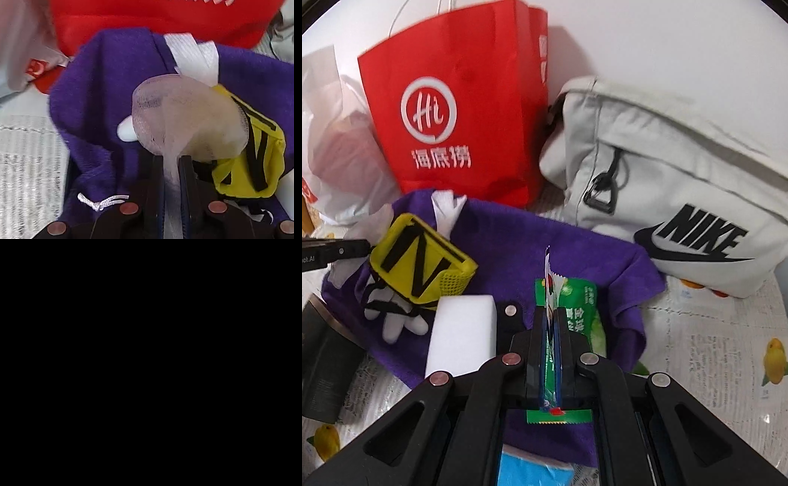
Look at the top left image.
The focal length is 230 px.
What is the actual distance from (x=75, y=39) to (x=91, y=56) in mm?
42

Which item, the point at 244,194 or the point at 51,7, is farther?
the point at 51,7

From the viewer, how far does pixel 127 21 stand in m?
0.194

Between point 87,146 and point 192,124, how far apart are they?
0.253 feet

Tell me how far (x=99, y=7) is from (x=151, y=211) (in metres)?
0.168

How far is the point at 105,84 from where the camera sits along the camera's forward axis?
19.4 centimetres

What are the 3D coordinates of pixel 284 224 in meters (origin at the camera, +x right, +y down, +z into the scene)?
(0.047, 0.038, 0.064)

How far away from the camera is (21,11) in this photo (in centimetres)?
16.3

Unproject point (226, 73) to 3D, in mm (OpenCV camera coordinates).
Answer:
(81, -47, 222)

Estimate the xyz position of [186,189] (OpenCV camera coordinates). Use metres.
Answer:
(0.016, 0.028, 0.090)

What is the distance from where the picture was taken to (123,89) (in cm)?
20.2

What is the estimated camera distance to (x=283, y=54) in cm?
25.9

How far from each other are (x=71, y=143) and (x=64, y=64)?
107mm

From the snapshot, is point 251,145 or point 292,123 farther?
point 292,123

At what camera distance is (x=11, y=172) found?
0.165 meters

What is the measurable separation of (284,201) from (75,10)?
247 millimetres

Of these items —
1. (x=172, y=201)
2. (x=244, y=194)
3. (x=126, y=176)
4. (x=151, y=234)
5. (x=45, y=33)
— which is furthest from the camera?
(x=45, y=33)

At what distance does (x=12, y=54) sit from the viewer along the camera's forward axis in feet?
0.561

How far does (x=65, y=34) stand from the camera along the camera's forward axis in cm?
20.3

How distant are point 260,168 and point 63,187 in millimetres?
151

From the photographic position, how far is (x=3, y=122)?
7.18 inches

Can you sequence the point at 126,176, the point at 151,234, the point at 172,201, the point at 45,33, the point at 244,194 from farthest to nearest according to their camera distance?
the point at 45,33 > the point at 126,176 > the point at 244,194 > the point at 172,201 > the point at 151,234

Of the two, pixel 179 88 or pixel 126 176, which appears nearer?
pixel 179 88
